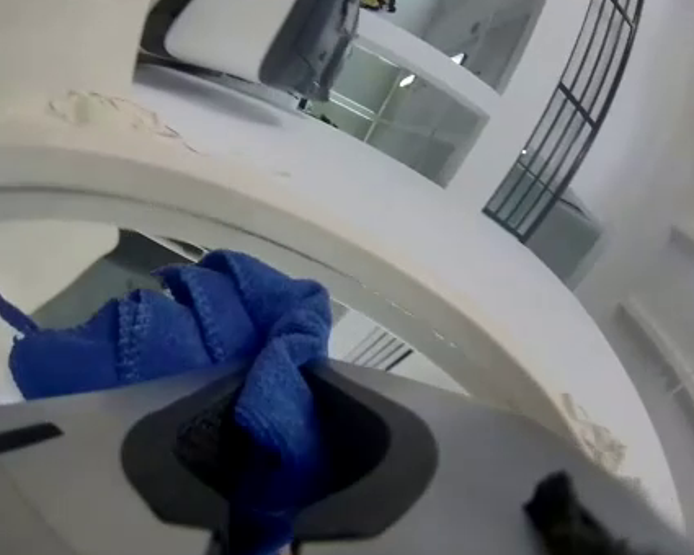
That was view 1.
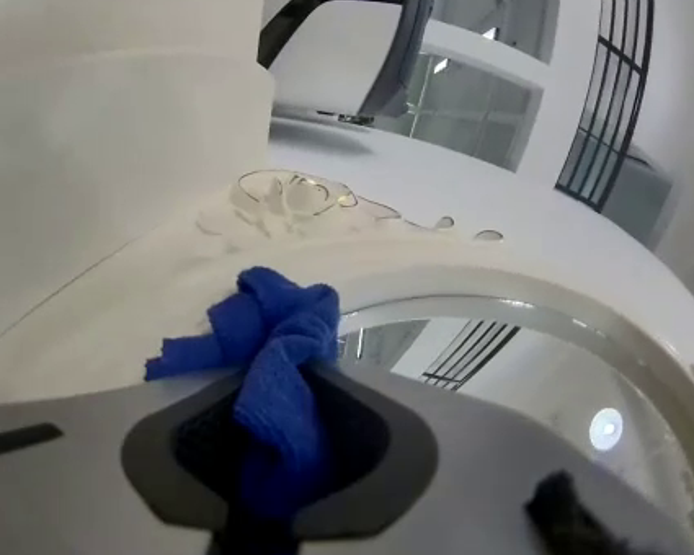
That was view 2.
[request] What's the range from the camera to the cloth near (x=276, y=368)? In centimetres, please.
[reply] 8.9 cm or so.
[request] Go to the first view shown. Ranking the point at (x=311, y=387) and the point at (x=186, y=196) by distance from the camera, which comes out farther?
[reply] That's the point at (x=186, y=196).
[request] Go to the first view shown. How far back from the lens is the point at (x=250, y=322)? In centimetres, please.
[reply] 10.5 cm from the camera.
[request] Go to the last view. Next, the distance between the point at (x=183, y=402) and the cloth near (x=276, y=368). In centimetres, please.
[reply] My estimate is 3.5 cm.
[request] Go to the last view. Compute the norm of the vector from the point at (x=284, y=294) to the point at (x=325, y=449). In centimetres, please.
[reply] About 6.5 cm.
